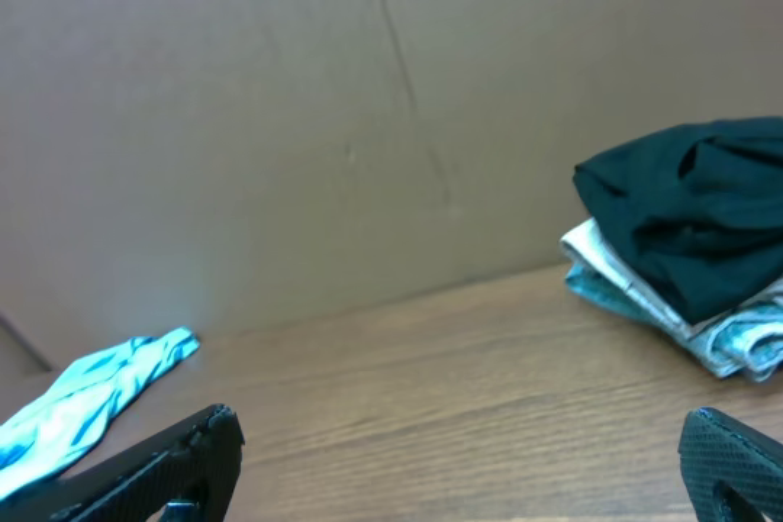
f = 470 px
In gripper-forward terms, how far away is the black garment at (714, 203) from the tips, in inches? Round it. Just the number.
10

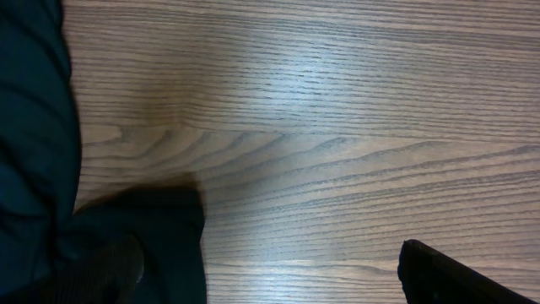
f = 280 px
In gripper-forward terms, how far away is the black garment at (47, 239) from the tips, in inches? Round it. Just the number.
3

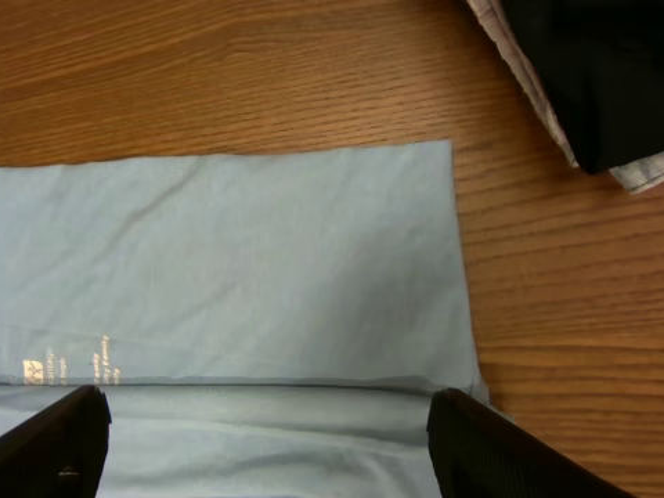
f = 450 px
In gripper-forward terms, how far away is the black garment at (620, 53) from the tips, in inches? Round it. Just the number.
4

